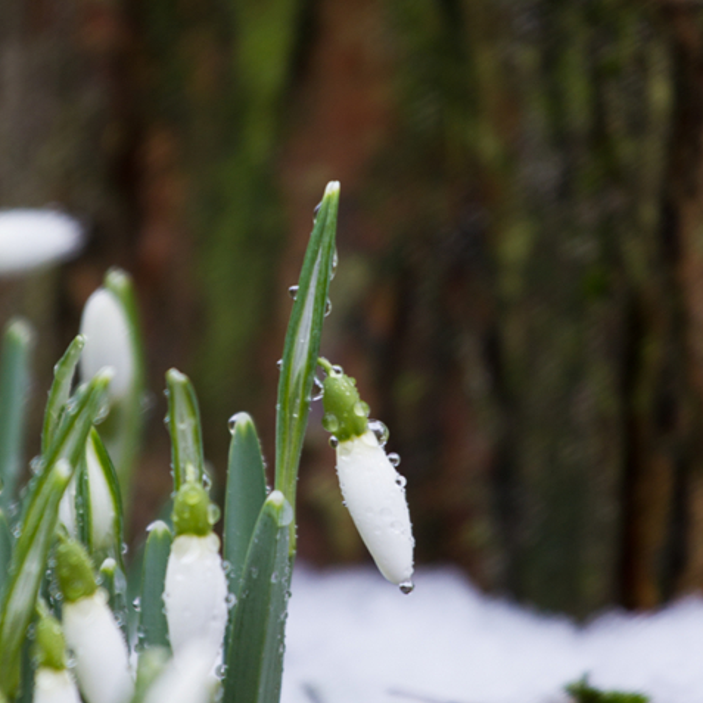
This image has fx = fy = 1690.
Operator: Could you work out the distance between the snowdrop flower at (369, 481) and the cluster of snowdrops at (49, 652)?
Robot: 0.043 m
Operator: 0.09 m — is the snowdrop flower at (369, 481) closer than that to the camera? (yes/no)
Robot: No
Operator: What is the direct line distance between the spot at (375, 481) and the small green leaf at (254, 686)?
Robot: 0.030 m
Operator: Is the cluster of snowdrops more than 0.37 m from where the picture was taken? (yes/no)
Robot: No
